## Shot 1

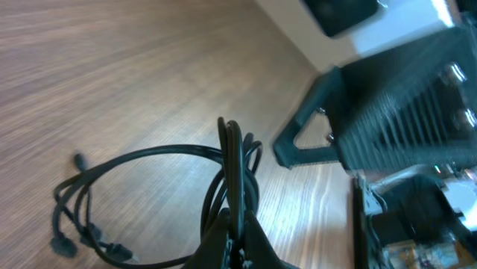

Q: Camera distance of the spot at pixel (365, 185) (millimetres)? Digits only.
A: 558
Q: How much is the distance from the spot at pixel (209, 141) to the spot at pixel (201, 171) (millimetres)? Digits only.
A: 56
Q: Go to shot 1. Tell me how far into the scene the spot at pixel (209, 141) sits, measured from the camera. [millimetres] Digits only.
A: 351
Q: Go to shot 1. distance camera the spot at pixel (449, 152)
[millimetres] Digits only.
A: 109
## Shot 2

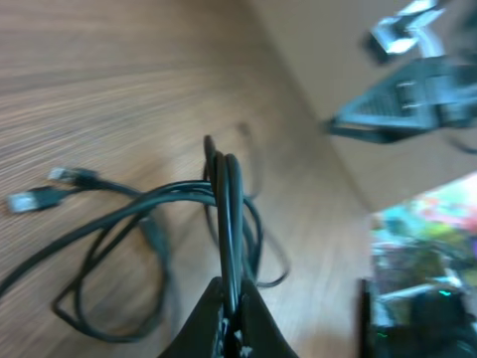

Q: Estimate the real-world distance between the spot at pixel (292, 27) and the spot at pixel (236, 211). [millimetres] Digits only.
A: 868
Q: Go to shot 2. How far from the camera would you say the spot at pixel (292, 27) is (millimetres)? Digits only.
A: 847
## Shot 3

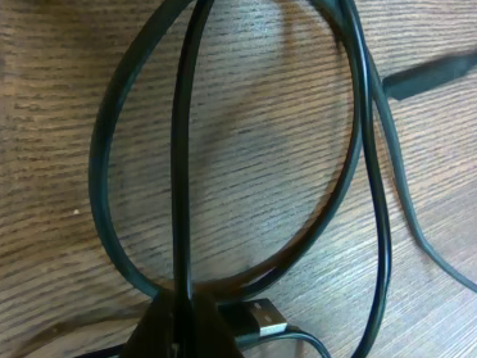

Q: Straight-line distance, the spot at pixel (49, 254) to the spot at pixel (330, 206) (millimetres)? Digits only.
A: 105
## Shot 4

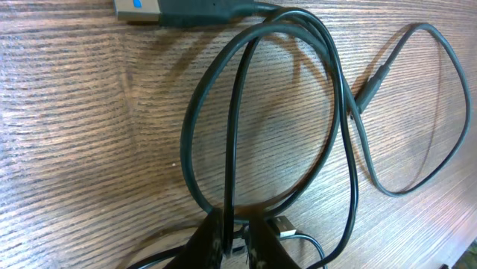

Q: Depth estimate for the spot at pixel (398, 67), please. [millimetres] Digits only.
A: 182
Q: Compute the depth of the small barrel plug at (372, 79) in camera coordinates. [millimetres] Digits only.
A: 166
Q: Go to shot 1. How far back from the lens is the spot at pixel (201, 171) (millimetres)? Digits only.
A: 313
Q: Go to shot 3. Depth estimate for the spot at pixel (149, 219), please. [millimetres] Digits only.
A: 114
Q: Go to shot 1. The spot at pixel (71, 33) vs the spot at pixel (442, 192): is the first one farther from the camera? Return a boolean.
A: False
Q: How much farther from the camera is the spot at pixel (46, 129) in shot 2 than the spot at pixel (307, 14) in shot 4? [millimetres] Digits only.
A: 121
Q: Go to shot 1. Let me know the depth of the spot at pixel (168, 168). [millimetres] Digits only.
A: 286
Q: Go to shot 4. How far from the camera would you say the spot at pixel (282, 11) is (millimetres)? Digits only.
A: 107
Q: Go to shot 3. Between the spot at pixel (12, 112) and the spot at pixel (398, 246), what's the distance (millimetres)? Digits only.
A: 184
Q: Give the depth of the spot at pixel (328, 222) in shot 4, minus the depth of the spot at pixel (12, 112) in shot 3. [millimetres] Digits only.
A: 104
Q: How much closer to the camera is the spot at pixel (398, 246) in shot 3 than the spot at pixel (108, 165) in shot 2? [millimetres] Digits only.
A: 55
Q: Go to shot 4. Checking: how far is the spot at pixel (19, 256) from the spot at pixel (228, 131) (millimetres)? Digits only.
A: 86
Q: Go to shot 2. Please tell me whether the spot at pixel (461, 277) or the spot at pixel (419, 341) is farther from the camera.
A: spot at pixel (461, 277)
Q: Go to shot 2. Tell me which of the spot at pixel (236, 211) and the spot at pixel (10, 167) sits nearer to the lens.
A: spot at pixel (236, 211)
